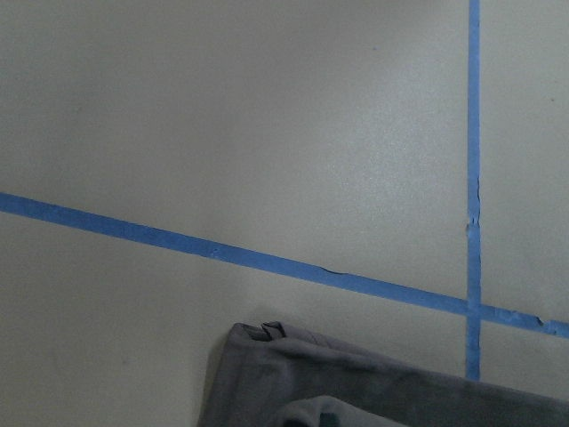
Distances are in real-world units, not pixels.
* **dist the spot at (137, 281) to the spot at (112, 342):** 1.3 in
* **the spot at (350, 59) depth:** 12.1 in
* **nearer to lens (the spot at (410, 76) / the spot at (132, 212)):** The spot at (132, 212)
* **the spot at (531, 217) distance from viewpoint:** 11.7 in
